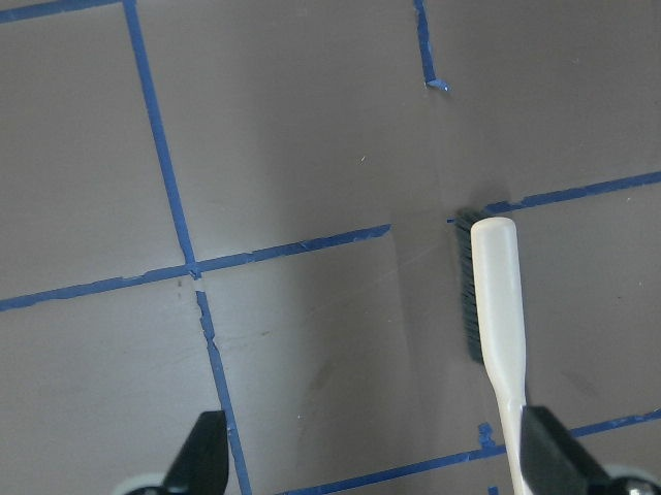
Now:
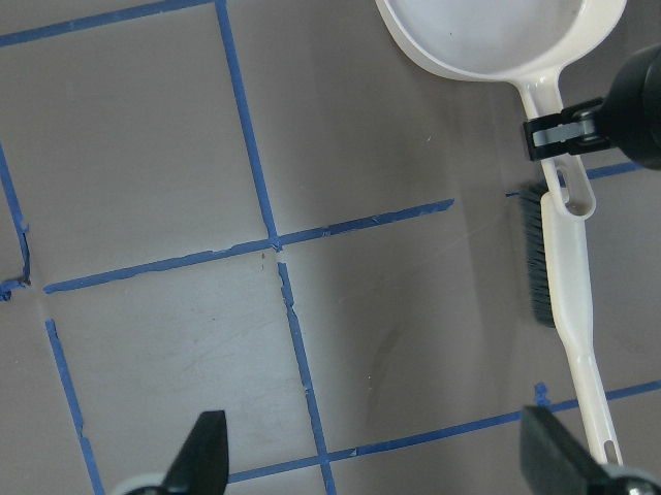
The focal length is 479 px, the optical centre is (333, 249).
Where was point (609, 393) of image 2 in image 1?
hidden
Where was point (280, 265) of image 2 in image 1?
[199, 294]
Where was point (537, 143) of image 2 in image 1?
moved
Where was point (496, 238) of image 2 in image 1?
[436, 267]
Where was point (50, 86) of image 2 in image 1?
out of view
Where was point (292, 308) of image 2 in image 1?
[213, 341]
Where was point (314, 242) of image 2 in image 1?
[236, 269]
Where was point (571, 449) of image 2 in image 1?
on the gripper
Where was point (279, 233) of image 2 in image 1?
[197, 259]
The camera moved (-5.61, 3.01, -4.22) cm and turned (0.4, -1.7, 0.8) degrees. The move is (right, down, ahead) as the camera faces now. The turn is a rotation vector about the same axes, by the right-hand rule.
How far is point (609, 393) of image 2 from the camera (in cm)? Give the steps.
Same point in image 1: hidden, so can't triangulate
Depth ≈ 51.5 cm
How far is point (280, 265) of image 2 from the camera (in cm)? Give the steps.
Same point in image 1: (199, 294)
Lens distortion: small
Without the rotation = (199, 294) rotated by (-0.4, 1.7, -0.8) degrees = (215, 299)
Disparity in x = 215 − 280 = -65 px
Pixels from centre = 215 − 333 = -118 px
Depth = (focal length × move right − pixels from centre × move ahead) ÷ disparity = (479 × (-5.61) − (-118) × (-4.22)) ÷ (-65) = (-2687.19 − 497.96) ÷ (-65) = -3185.15 ÷ (-65) = 49.0 cm
